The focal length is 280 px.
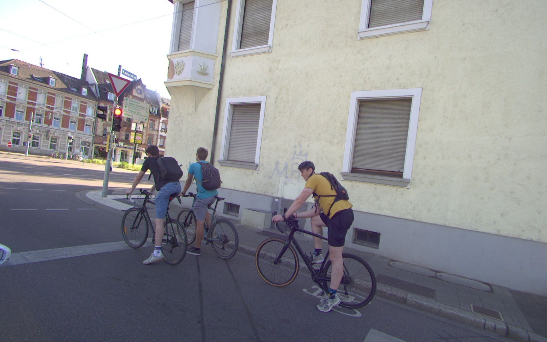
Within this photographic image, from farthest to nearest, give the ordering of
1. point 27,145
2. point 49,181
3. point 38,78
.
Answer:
point 38,78 > point 27,145 > point 49,181

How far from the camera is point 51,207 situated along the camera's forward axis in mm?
7406

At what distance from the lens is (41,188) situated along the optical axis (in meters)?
10.3

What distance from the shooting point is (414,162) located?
6056 mm

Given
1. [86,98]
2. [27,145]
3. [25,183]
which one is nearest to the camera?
[25,183]

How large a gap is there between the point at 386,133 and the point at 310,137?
187cm

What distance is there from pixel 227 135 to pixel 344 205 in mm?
6058

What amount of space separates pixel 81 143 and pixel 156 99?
21051 mm

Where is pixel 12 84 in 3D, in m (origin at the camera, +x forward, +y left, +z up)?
(43.85, 40.85, 14.12)

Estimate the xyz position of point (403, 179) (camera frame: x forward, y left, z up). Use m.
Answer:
(6.03, -2.76, -0.02)

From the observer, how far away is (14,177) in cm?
1247

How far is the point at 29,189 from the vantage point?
31.8ft

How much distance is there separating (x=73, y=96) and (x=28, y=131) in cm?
1109

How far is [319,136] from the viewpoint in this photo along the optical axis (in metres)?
7.20

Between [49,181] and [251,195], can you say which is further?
[49,181]

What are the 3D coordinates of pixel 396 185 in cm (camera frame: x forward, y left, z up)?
(614, -265, -15)

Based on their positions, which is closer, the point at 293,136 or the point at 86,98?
the point at 293,136

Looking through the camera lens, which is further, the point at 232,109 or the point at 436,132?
the point at 232,109

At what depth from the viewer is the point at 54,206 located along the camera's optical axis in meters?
7.65

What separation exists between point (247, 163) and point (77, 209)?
15.6ft

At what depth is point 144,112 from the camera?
11.0 metres

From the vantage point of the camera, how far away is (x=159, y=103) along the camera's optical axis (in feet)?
221

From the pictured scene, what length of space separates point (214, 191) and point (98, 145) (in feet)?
199
